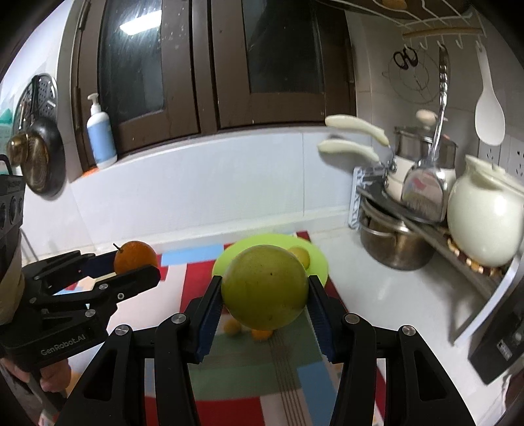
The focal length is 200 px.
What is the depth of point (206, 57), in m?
0.324
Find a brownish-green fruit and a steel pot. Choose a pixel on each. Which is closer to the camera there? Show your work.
Brownish-green fruit: pixel (264, 283), depth ≈ 9.1 cm
Steel pot: pixel (386, 238), depth ≈ 34.2 cm
Compare the depths: 9.1 < 34.2
Answer: brownish-green fruit
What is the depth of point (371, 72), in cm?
33.0
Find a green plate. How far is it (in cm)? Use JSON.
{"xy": [317, 268], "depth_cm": 36.9}
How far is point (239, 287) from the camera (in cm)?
9.4
